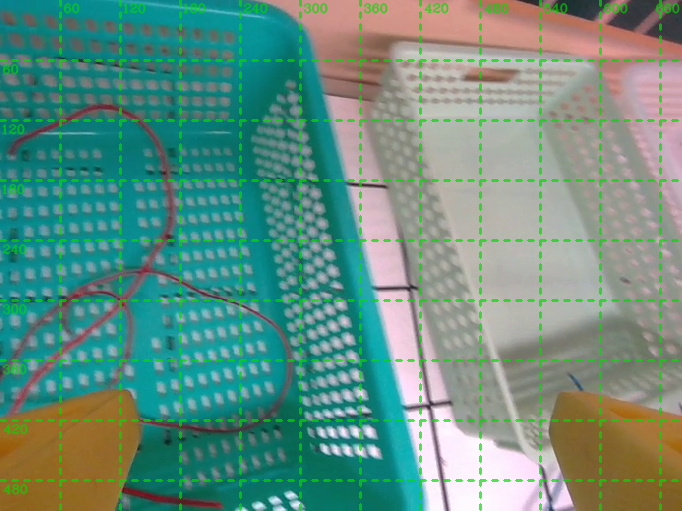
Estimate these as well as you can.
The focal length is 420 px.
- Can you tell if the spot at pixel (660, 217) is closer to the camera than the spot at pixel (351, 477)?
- nope
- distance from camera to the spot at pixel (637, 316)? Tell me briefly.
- Somewhere near 42.9 cm.
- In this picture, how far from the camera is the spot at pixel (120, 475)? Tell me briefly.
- Maybe 8.9 cm.
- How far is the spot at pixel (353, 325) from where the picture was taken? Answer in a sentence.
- The camera is 24.4 cm from the spot at pixel (353, 325).
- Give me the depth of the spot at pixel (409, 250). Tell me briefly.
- Roughly 37.4 cm from the viewpoint.
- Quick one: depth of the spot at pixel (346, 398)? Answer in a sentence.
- The depth is 25.4 cm.
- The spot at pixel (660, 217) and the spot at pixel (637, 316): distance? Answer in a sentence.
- The distance is about 10.4 cm.
